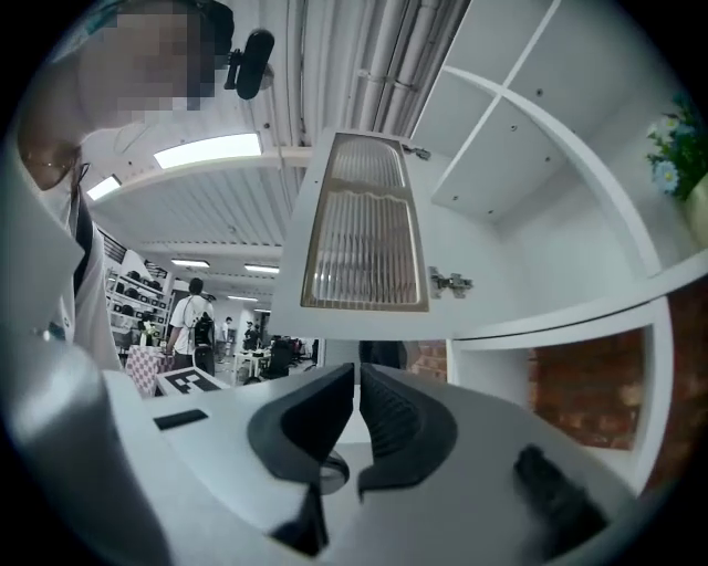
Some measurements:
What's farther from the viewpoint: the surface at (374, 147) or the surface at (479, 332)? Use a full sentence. Of the surface at (374, 147) and the surface at (479, 332), the more distant from the viewpoint is the surface at (374, 147).
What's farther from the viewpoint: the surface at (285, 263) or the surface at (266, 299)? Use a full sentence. Of the surface at (285, 263) and the surface at (266, 299), the more distant from the viewpoint is the surface at (266, 299).
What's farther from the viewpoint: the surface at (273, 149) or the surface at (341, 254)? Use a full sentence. Of the surface at (273, 149) and the surface at (341, 254), the more distant from the viewpoint is the surface at (273, 149).
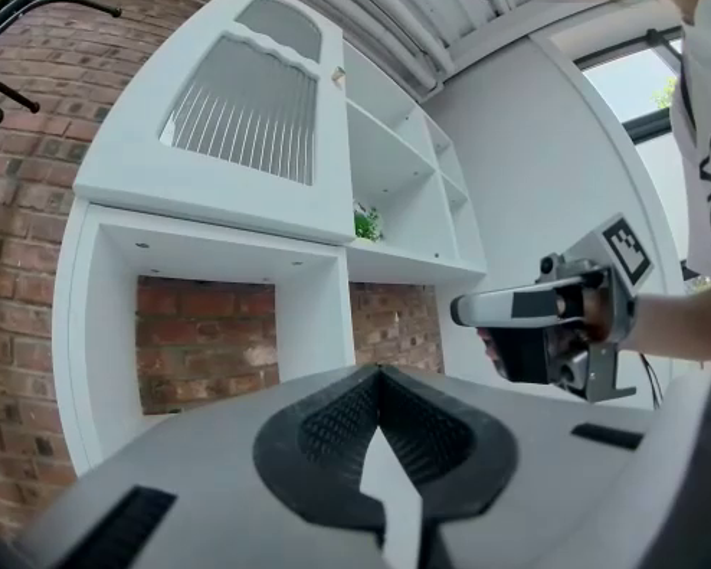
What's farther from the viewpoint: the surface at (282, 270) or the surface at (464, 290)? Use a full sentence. Of the surface at (282, 270) and the surface at (464, 290), the more distant from the viewpoint is the surface at (464, 290).
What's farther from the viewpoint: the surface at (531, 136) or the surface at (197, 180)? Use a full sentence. Of the surface at (531, 136) and the surface at (197, 180), the more distant from the viewpoint is the surface at (531, 136).
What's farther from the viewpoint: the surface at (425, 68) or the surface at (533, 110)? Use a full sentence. Of the surface at (425, 68) and the surface at (533, 110), the more distant from the viewpoint is the surface at (425, 68).
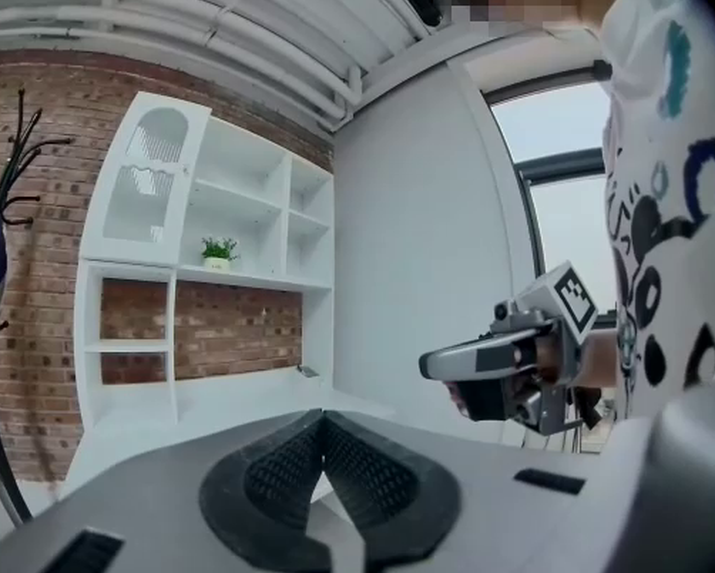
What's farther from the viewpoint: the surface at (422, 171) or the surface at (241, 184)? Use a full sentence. Of the surface at (422, 171) and the surface at (241, 184), the more distant from the viewpoint is the surface at (422, 171).
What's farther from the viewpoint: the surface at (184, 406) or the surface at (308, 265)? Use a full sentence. Of the surface at (184, 406) and the surface at (308, 265), the more distant from the viewpoint is the surface at (308, 265).
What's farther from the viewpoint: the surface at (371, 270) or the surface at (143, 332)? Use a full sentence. Of the surface at (371, 270) and the surface at (143, 332), the more distant from the viewpoint is the surface at (371, 270).
